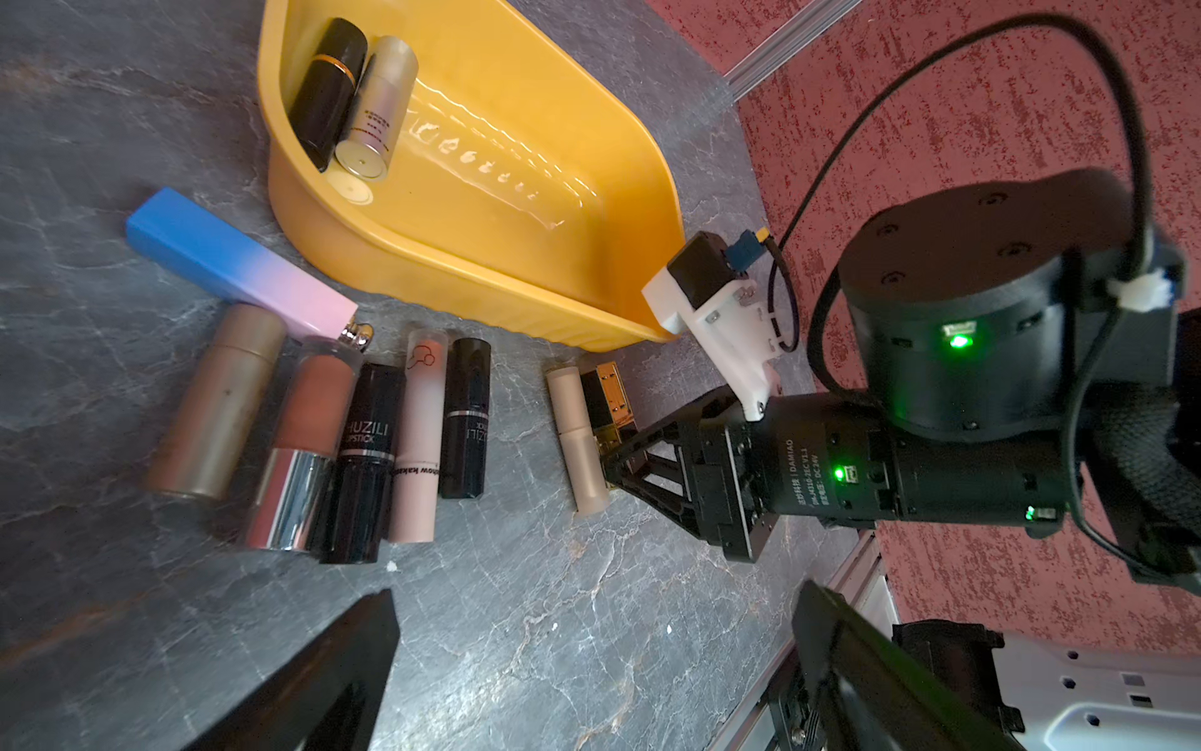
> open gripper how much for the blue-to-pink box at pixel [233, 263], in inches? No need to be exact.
1 inch
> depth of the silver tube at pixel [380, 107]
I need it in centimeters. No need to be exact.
21 centimeters
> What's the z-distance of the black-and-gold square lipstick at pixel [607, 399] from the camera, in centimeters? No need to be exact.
27 centimeters
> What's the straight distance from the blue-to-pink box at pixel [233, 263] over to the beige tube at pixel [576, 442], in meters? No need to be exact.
0.18 meters
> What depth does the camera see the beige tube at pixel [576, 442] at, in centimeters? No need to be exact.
26 centimeters
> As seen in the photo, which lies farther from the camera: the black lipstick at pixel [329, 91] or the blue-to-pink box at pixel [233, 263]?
the black lipstick
